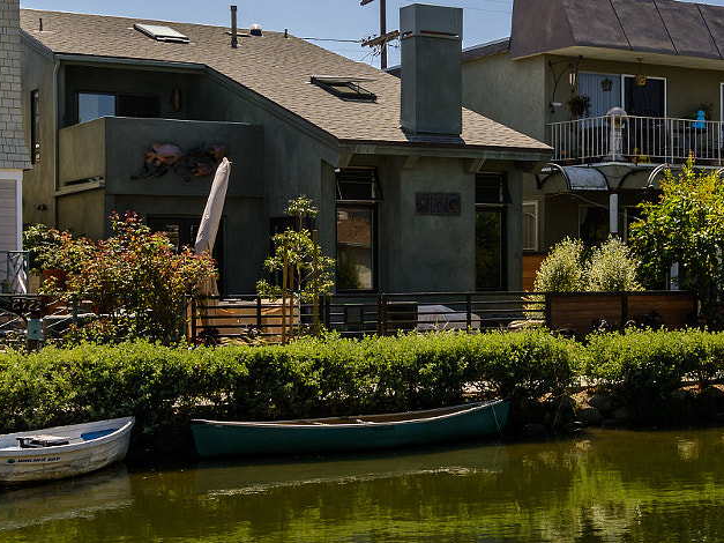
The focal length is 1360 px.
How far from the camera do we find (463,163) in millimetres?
24259

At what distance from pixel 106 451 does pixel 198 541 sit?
10.9 feet

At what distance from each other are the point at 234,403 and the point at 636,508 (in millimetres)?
5231

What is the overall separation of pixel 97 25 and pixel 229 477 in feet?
49.6

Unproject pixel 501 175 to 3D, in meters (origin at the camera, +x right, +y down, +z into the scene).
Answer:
(2.62, -1.81, 25.43)

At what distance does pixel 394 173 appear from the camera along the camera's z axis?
2352cm

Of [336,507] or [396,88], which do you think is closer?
[336,507]

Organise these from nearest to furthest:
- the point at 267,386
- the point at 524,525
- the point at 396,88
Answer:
the point at 524,525 → the point at 267,386 → the point at 396,88

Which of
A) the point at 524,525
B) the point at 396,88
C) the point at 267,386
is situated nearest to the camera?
the point at 524,525

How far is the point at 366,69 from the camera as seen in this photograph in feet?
95.9

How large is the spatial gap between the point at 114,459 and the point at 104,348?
1329 millimetres

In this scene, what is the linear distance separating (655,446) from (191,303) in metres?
6.45

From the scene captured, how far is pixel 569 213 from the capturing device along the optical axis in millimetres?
29923

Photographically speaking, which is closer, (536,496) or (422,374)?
(536,496)

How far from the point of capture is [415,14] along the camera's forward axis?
79.2 ft

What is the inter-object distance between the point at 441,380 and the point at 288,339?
7.58 feet

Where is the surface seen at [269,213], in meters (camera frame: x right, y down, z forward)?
(-1.68, -1.07, 24.75)

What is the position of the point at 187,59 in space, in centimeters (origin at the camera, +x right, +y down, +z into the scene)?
(-345, -419, 2668)

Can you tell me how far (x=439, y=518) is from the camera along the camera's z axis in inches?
529

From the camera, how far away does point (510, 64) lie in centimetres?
3097

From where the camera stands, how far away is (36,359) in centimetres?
1567

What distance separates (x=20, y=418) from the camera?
15.4 m

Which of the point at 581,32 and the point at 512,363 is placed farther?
the point at 581,32
